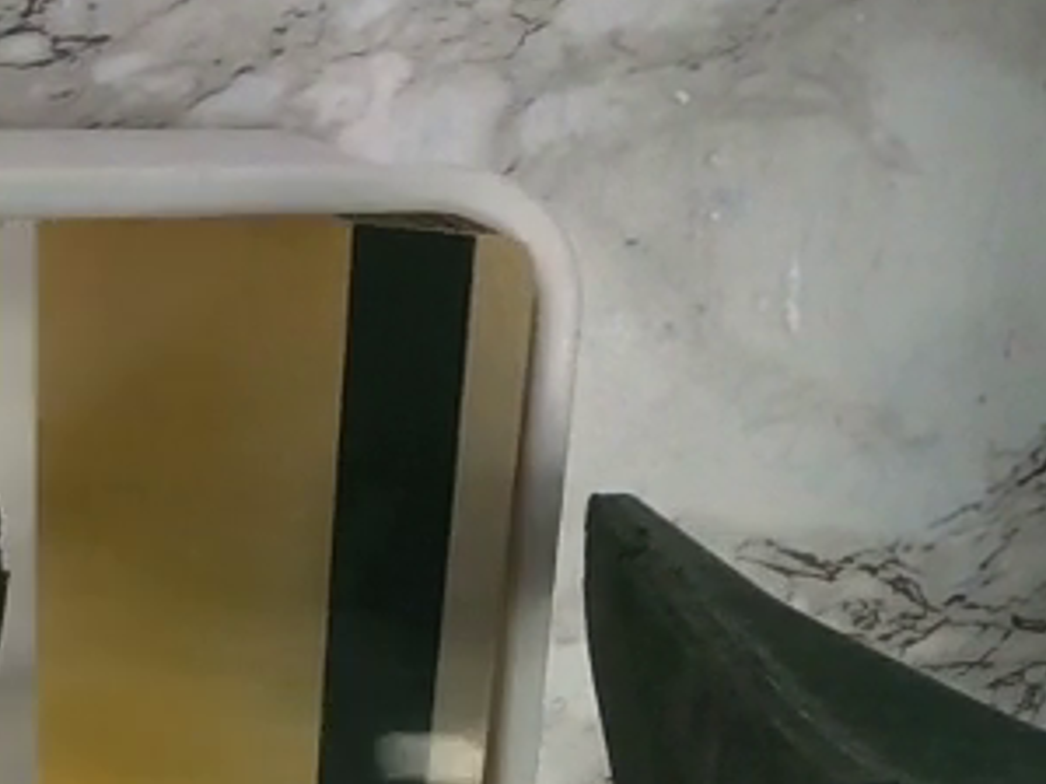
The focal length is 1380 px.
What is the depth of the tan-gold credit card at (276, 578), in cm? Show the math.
True size ≈ 5.2 cm
Edges: (41, 569), (509, 587)
Apparent size = sqrt((509 - 41)^2 + (587 - 569)^2) = 468 px
Distance = focal length * true size / apparent size = 1380 * 5.2 / 468 = 15.3 cm
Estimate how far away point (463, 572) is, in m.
0.15
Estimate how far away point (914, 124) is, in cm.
21.4
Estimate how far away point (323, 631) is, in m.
0.15
